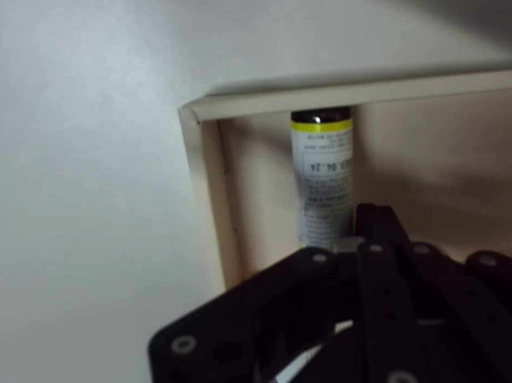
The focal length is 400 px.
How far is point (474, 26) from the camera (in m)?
0.161
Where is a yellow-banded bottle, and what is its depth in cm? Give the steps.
Location: (325, 174)
Edge pixels: (295, 178), (352, 178)
Apparent size = 352 - 295 = 57 px
True size ~ 2.2 cm
Depth = focal length * true size / apparent size = 400 * 2.2 / 57 = 15.4 cm
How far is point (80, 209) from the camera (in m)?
0.189
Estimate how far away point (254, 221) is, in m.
0.185
